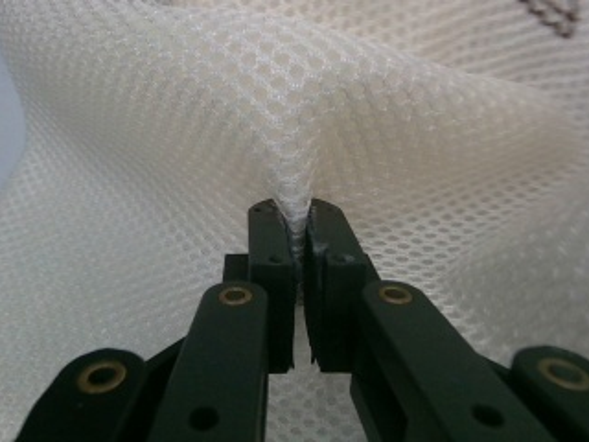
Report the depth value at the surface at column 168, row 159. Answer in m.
0.131
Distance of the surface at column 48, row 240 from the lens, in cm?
15.4
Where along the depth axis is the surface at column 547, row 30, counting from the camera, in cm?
15.2
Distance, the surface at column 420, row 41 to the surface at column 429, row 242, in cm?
7.6
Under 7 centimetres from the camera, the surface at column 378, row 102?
No
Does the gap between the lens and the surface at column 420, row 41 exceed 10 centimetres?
Yes
